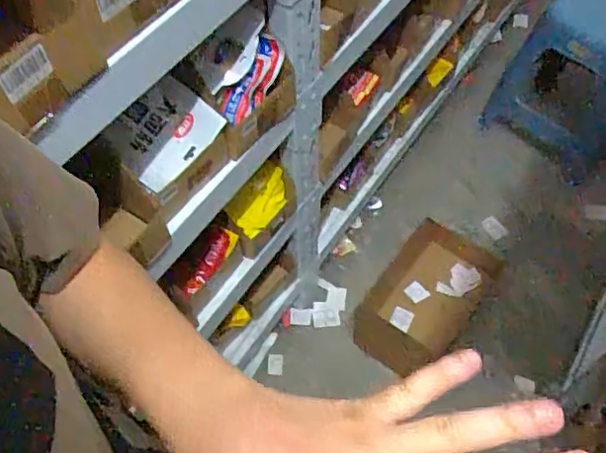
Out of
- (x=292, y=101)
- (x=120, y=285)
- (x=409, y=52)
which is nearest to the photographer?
(x=120, y=285)

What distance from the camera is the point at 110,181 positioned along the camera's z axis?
0.728 meters

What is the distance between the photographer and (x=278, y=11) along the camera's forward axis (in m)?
0.842

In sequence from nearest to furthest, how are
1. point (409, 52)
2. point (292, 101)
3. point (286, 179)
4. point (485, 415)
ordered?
point (485, 415), point (292, 101), point (286, 179), point (409, 52)

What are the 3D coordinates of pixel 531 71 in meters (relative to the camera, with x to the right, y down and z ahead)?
(0.714, -0.489, 1.870)

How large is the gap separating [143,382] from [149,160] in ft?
1.789

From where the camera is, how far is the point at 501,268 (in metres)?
1.778

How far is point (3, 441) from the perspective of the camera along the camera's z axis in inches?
10.12

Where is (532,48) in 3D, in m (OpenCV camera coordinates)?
(0.745, -0.582, 1.938)

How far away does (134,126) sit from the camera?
819mm

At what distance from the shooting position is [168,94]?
821mm

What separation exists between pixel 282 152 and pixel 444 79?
897 millimetres

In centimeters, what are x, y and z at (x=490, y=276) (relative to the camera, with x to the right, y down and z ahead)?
(55.2, 14.7, 177.7)

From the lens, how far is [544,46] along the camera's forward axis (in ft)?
6.172

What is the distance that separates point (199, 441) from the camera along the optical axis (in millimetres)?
298

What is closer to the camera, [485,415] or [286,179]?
[485,415]

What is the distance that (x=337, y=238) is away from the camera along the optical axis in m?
1.765

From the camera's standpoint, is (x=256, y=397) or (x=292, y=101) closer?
(x=256, y=397)

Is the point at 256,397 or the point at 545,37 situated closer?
the point at 256,397

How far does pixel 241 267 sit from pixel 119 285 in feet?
2.561

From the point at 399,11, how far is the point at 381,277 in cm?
79.8

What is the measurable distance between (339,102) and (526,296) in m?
0.875

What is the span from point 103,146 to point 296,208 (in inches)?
22.71
